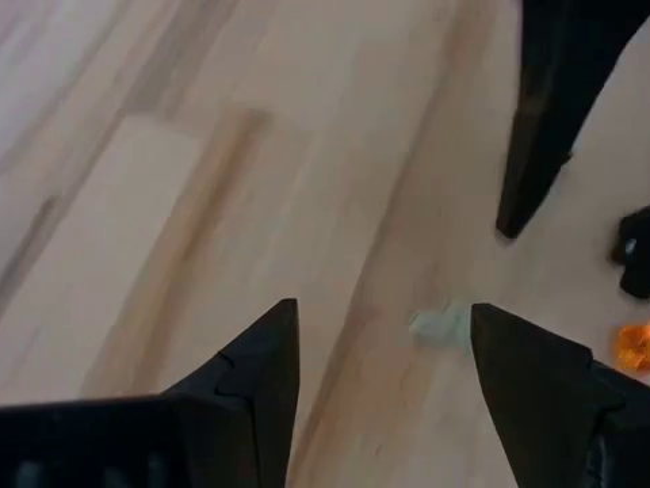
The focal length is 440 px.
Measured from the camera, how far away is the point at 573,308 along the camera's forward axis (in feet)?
0.649

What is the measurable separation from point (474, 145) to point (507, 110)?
0.094ft

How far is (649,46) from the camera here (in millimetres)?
234

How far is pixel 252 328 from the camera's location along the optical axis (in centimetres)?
8.4

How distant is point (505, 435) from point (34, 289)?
0.657 ft

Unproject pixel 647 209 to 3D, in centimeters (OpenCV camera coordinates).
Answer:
(16.2, -1.7, 20.3)

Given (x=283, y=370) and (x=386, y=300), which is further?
(x=386, y=300)

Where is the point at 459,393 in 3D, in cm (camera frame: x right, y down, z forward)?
(6.0, 6.7, 18.9)

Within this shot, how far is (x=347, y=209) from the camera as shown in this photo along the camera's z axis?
21.0cm

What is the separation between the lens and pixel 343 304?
0.199m

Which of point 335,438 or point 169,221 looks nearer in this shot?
point 335,438

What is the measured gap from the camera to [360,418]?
187mm

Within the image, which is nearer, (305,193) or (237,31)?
(305,193)

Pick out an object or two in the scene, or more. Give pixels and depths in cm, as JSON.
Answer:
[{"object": "pale trinket", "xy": [438, 326], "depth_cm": 19.7}]

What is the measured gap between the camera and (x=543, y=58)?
11.2cm

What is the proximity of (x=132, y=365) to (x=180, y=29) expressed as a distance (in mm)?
167

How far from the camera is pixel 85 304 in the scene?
0.656ft

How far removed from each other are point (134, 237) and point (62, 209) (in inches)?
1.39
